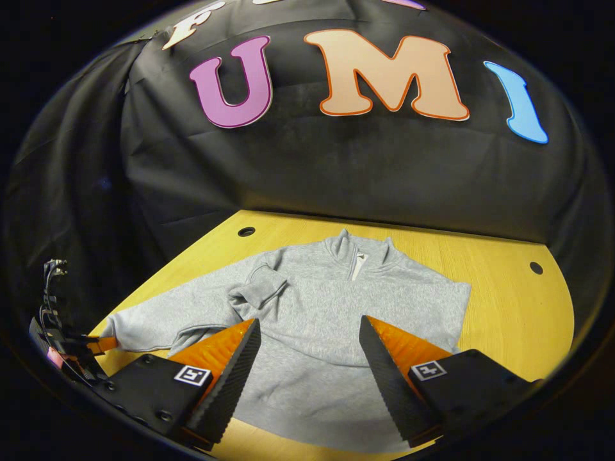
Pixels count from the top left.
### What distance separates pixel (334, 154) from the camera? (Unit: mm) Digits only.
475

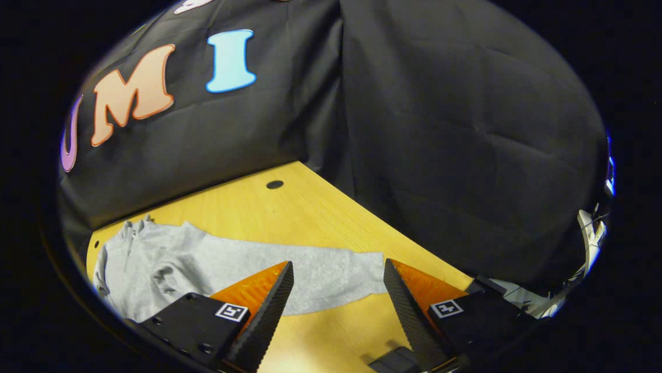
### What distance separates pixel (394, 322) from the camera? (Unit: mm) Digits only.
172

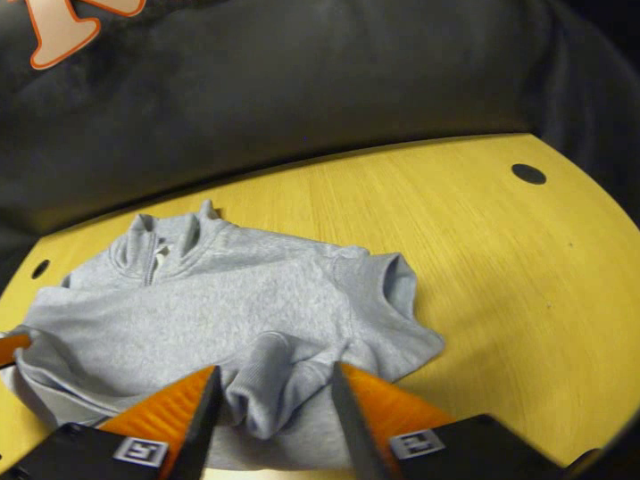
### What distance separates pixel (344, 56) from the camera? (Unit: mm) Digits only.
314

